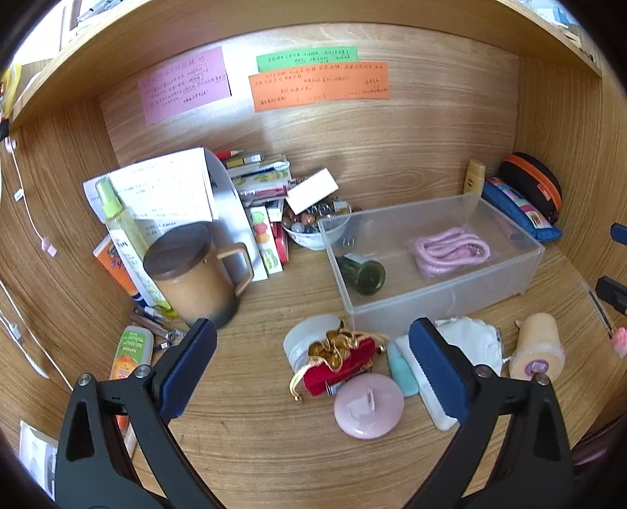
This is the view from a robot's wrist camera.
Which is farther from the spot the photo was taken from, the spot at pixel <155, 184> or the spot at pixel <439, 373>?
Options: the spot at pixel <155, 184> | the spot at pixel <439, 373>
the spot at pixel <155, 184>
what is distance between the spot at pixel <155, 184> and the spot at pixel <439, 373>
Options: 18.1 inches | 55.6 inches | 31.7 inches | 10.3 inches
10.3 inches
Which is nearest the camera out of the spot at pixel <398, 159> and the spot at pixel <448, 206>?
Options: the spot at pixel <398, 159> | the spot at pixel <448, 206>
the spot at pixel <448, 206>
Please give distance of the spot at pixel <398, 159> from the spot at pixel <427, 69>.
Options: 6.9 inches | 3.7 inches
6.9 inches
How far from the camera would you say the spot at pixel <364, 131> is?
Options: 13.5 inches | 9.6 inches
13.5 inches
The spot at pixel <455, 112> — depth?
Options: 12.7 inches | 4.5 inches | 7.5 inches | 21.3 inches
12.7 inches
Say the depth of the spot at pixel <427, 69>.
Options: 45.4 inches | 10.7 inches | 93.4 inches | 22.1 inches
10.7 inches
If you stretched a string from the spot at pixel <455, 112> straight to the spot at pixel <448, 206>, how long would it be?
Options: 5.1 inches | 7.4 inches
7.4 inches
